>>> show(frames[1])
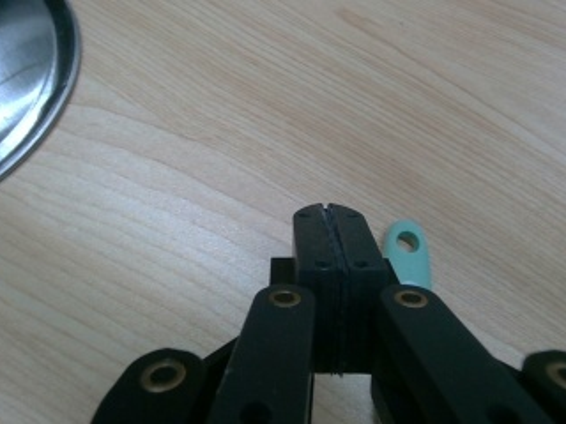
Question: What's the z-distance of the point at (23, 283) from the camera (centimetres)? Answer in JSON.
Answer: {"value_cm": 12.9}

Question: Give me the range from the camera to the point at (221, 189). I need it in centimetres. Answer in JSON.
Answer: {"value_cm": 14.3}

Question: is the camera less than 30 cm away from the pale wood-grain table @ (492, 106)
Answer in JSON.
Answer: {"value": true}

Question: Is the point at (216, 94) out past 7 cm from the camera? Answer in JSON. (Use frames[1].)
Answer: {"value": true}

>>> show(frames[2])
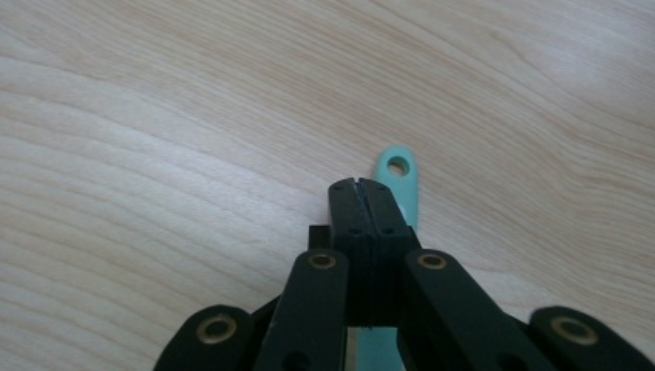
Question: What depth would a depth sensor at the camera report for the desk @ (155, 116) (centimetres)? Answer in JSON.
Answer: {"value_cm": 12.4}

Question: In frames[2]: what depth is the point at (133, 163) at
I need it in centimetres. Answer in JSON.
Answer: {"value_cm": 11.8}

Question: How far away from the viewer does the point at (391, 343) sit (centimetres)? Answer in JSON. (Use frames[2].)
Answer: {"value_cm": 8.5}

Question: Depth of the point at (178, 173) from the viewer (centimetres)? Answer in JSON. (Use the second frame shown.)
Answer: {"value_cm": 11.8}

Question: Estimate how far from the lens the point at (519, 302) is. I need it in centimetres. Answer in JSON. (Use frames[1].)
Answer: {"value_cm": 13.0}

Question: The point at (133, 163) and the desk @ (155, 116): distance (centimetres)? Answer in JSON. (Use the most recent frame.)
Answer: {"value_cm": 1.9}

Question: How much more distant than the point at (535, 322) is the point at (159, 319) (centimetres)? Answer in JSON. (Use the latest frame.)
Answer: {"value_cm": 4.8}

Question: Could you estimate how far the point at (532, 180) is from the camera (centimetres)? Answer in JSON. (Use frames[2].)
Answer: {"value_cm": 12.6}

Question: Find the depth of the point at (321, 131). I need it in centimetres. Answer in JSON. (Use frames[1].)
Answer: {"value_cm": 15.3}

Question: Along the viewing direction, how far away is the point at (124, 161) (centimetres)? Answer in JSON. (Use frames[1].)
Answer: {"value_cm": 14.6}

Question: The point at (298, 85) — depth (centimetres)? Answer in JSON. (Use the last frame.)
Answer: {"value_cm": 13.1}

